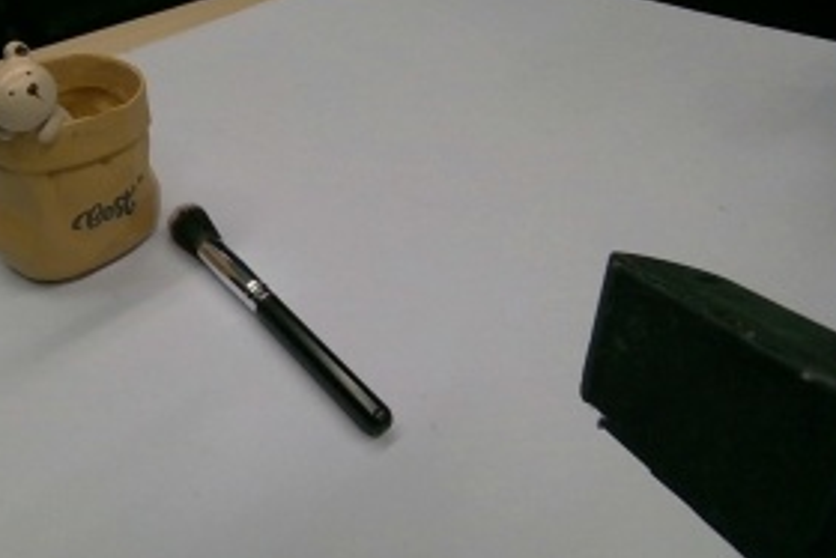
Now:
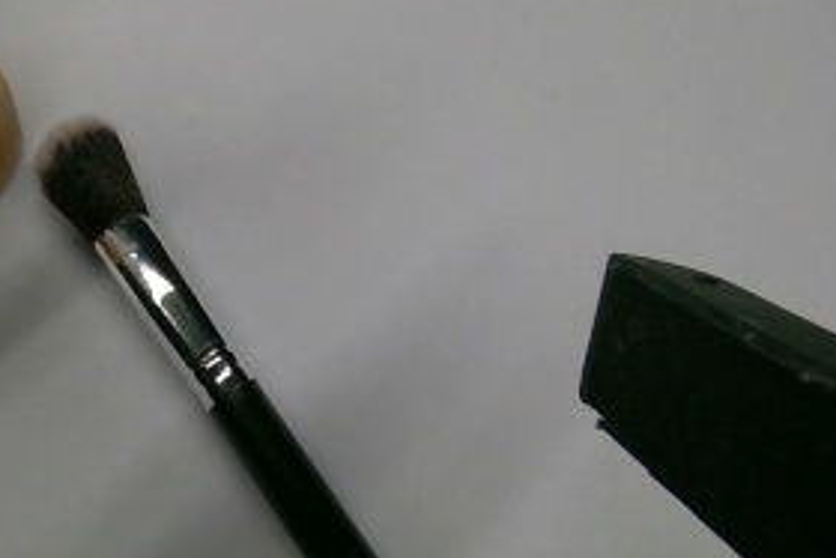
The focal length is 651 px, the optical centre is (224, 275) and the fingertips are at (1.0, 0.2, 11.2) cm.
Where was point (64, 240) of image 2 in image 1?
[179, 257]
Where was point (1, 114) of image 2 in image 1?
[156, 195]
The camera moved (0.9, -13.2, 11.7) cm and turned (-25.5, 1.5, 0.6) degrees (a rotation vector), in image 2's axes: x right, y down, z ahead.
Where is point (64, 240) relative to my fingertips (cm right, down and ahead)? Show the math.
Same point in image 1: (179, 257)
Lens distortion: small
With the camera's turn undone = (179, 257) rotated by (25.5, -1.5, -0.6) degrees = (153, -58)
Disparity in y = -58 - 240 = -298 px
Pixels from centre = -58 - 275 = -333 px
Depth = (focal length × move down - pixels from centre × move ahead) / disparity = (651 × (-13.2) - (-333) × 11.7) / (-298) = (-8593.2 - (-3896.1)) / (-298) = -4697.1 / (-298) = 15.8 cm
Right of the camera = (x - centre x) × depth / focal length = (64 - 224) × 15.8 / 651 = -3.9 cm
Down from the camera = (y - centre y) × depth / focal length = (240 - 275) × 15.8 / 651 = -0.8 cm
From the fingertips = (right, down, depth) - fingertips = (-3.9, -0.8, 15.8) - (1.0, 0.2, 11.2) = (-4.9, -1.0, 4.6) cm
Between the fingers? no
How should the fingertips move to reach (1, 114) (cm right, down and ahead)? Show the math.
Same point in image 1: (156, 195)
Lens distortion: small
With the camera's turn undone = (156, 195) rotated by (25.5, -1.5, -0.6) degrees = (122, -140)
Disparity in y = -140 - 114 = -254 px
Pixels from centre = -140 - 275 = -415 px
Depth = (focal length × move down - pixels from centre × move ahead) / disparity = (651 × (-13.2) - (-415) × 11.7) / (-254) = (-8593.2 - (-4855.5)) / (-254) = -3737.7 / (-254) = 14.7 cm
Right of the camera = (x - centre x) × depth / focal length = (1 - 224) × 14.7 / 651 = -5.0 cm
Down from the camera = (y - centre y) × depth / focal length = (114 - 275) × 14.7 / 651 = -3.6 cm
From the fingertips = (right, down, depth) - fingertips = (-5.0, -3.6, 14.7) - (1.0, 0.2, 11.2) = (-6.0, -3.8, 3.5) cm
Between the fingers? no
